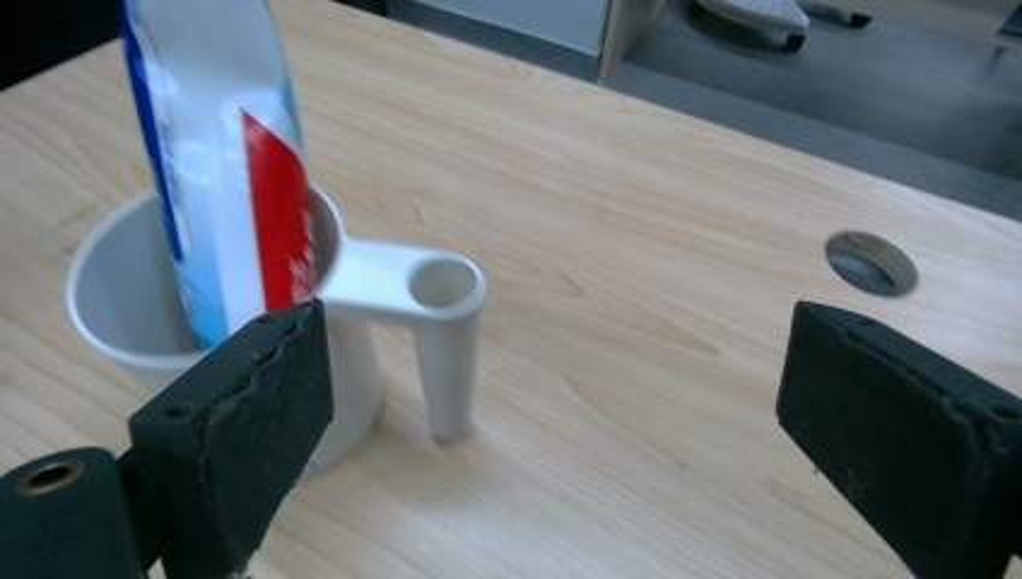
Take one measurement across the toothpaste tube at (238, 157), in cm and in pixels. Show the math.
Actual size: about 3.9 cm
Endpoints: (155, 177), (301, 143)
Apparent size = sqrt((301 - 155)^2 + (177 - 143)^2) = 150 px
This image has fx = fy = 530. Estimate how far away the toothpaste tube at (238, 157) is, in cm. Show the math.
Depth = focal length * actual size / apparent size = 530 * 3.9 / 150 = 13.8 cm
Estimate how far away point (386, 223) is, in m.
0.301
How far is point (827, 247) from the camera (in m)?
0.306
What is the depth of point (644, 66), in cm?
159.1
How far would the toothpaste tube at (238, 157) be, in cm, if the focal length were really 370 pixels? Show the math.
Depth = focal length * actual size / apparent size = 370 * 3.9 / 150 = 9.6 cm
